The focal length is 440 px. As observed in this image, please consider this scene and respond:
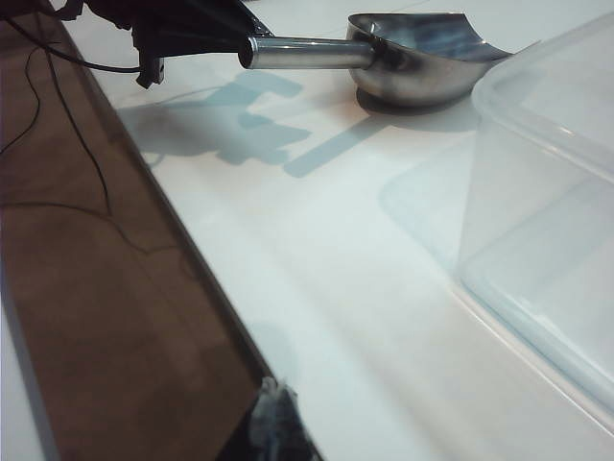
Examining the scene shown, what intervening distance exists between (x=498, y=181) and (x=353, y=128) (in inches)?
7.17

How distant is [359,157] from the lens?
31.1 centimetres

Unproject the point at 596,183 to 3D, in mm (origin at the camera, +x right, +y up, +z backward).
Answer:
(87, 14, -134)

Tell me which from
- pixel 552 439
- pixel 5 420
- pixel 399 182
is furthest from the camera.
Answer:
pixel 399 182

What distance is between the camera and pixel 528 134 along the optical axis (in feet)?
0.46

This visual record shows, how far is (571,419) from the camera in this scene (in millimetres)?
173

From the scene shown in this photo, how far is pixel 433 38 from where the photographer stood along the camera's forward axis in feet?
1.19

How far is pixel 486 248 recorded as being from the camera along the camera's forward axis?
0.659 ft

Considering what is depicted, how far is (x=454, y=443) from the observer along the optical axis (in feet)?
0.56

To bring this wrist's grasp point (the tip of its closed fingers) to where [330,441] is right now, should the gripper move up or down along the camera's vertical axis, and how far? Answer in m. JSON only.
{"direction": "down", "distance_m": 0.039}

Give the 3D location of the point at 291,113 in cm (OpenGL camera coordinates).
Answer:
(-1.8, 9.6, -36.1)

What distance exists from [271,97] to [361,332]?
0.24 metres

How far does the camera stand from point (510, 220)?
17.8 cm

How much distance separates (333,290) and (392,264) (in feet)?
0.12

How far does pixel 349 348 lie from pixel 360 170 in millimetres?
137

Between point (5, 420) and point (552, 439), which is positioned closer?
point (552, 439)

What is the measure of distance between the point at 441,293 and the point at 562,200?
0.280 ft

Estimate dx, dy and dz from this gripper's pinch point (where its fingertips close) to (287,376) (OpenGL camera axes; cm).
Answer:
(-0.2, -2.1, -8.4)

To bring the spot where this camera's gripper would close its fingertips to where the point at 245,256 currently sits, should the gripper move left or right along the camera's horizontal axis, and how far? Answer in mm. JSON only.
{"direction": "left", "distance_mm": 30}

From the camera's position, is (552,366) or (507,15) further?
(507,15)

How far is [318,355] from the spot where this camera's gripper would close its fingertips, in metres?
0.09

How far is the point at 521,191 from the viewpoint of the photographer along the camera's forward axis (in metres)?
0.17

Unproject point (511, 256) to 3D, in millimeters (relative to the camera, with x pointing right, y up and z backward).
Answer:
(86, -12, -189)

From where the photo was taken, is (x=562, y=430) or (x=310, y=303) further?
(x=310, y=303)

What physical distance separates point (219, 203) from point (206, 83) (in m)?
0.17

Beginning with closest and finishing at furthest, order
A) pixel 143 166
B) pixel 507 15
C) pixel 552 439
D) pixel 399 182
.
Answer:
pixel 552 439
pixel 399 182
pixel 143 166
pixel 507 15

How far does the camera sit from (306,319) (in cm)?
21.7
